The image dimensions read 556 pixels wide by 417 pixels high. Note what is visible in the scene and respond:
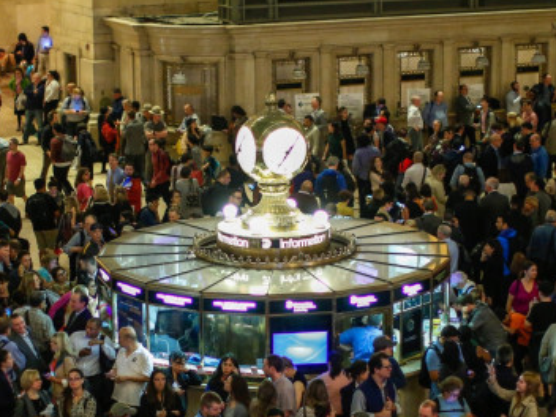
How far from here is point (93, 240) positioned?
1670cm

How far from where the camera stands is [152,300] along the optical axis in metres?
14.7

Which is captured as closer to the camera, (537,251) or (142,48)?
(537,251)

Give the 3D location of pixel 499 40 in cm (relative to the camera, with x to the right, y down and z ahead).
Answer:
(374, -283, 2707)

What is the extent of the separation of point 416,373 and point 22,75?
51.7 ft

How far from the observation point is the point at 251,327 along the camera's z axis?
47.3ft

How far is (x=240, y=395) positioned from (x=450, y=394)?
5.22ft

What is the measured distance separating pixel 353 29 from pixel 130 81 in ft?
12.9

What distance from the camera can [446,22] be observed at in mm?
26518

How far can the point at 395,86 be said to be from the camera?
87.0ft

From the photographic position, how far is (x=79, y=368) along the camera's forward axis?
43.6 ft

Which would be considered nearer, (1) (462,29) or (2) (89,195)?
(2) (89,195)

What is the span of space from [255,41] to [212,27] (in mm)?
708

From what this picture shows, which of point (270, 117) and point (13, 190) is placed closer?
point (270, 117)

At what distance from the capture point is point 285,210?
15.9 metres

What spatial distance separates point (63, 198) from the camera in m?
20.5

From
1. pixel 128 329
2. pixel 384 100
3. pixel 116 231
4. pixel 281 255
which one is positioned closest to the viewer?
pixel 128 329

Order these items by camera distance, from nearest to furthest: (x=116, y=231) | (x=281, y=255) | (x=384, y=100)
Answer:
(x=281, y=255), (x=116, y=231), (x=384, y=100)

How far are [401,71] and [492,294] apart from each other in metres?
10.9

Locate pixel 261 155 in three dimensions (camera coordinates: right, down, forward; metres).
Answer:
(-0.16, -0.52, 15.66)

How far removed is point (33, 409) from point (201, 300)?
8.28ft

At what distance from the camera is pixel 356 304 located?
1447cm

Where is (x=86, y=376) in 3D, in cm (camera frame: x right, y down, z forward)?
(-165, 145, 1365)
